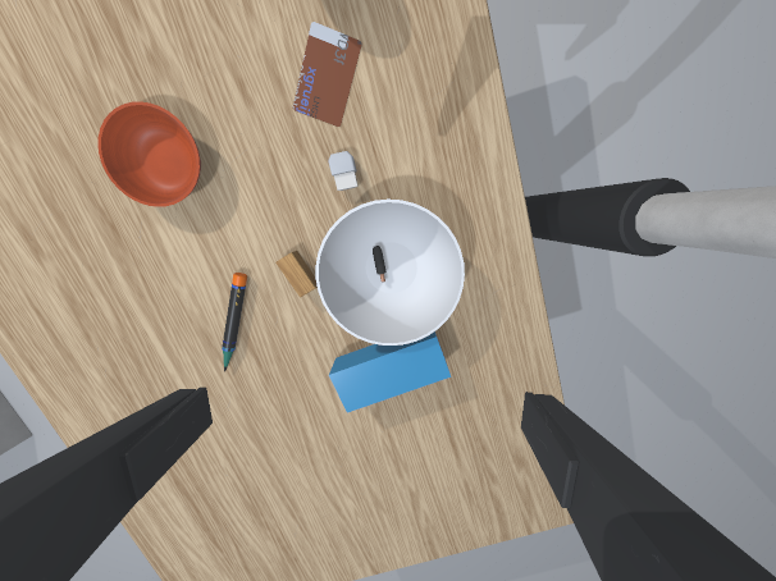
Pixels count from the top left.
Question: How far off is the block located at 297,273 from whoever took this picture? Tell me briefly.
Answer: In this image, the depth of the block located at 297,273 is roughly 14.4 inches.

Question: How far off is the marker located at 233,316 from whoever took this picture? Tell me briefly.
Answer: In this image, the depth of the marker located at 233,316 is roughly 15.2 inches.

Question: How far off is the bowl located at 409,274 from whoever took this picture? Tell me briefly.
Answer: In this image, the depth of the bowl located at 409,274 is roughly 15.3 inches.

Question: How far off is the plug located at 379,262 from whoever took this picture? Tell me briefly.
Answer: In this image, the depth of the plug located at 379,262 is roughly 14.6 inches.

Question: How far off is the bowl located at 149,154 from whoever took this picture? Tell me briefly.
Answer: In this image, the depth of the bowl located at 149,154 is roughly 13.6 inches.

Question: How far off is the card located at 327,74 from whoever took this picture? Tell me briefly.
Answer: In this image, the depth of the card located at 327,74 is roughly 13.1 inches.

